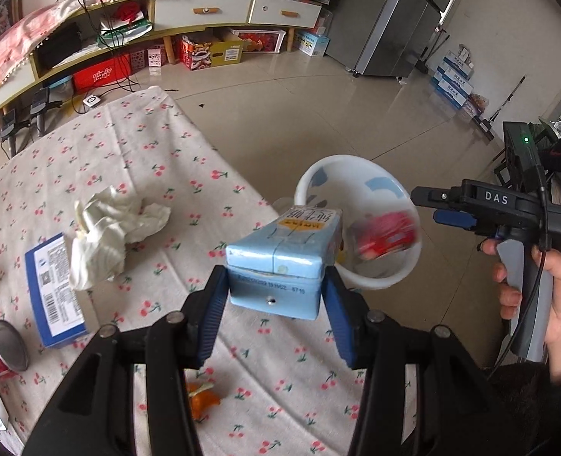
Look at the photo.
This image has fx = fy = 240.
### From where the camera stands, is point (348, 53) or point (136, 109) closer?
Point (136, 109).

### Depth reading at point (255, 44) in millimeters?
1022 millimetres.

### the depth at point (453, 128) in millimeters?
1442 millimetres.

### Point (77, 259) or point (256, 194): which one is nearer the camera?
Point (77, 259).

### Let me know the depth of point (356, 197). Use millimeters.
384 millimetres.

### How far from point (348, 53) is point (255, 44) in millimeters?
613 millimetres.

